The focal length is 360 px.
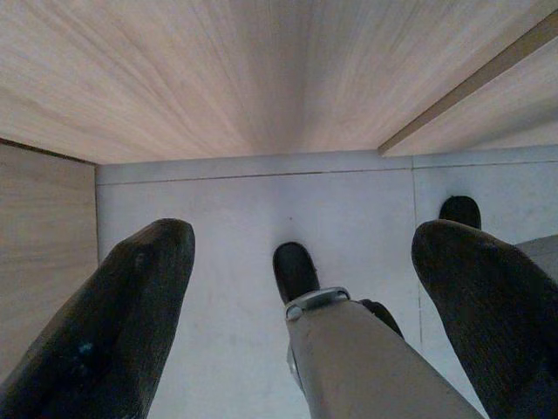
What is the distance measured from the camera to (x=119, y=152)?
0.52m

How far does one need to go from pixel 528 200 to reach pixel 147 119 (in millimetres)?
638

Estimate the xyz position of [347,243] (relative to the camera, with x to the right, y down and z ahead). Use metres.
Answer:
(0.119, 0.065, 0.633)

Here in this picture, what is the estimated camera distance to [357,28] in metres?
0.19

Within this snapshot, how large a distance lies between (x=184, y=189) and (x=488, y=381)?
2.013 feet

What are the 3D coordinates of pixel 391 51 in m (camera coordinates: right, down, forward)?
(0.068, -0.095, 0.215)

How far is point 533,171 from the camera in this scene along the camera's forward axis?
2.047 ft

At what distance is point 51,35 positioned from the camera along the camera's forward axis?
0.607ft

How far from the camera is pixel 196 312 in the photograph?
2.114 ft

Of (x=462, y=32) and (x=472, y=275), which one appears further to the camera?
(x=462, y=32)

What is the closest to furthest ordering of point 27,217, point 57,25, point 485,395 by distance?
1. point 485,395
2. point 57,25
3. point 27,217

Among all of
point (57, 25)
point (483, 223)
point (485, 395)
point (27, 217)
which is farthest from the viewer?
point (483, 223)

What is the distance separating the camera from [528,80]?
0.25m

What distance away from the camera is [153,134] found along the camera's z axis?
41.8cm

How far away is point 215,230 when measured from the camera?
2.108ft

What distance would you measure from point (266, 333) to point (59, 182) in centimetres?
41.9

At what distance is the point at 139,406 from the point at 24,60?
229 millimetres

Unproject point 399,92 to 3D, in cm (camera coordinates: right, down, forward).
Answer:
(9.9, -9.7, 29.5)

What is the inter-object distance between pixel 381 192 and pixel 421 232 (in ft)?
1.81

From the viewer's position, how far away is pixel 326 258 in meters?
0.63

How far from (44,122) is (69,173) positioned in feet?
0.74

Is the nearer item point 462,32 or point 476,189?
point 462,32

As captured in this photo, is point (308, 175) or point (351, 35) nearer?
point (351, 35)
